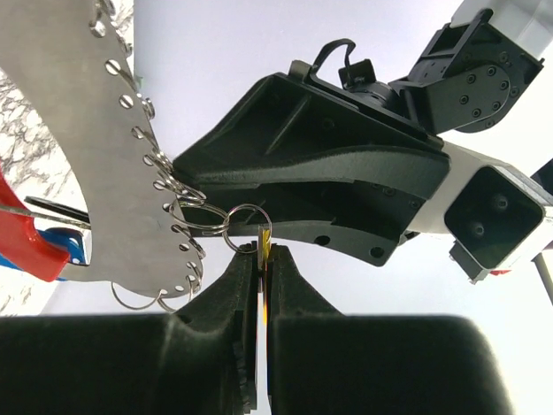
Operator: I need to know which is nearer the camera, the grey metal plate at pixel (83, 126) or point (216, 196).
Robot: the grey metal plate at pixel (83, 126)
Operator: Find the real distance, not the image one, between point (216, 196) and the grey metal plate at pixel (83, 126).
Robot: around 5.6cm
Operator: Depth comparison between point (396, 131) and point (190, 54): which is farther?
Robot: point (190, 54)
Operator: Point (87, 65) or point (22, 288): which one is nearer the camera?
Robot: point (87, 65)
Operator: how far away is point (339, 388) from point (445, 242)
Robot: around 102.5cm
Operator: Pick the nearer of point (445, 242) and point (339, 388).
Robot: point (339, 388)
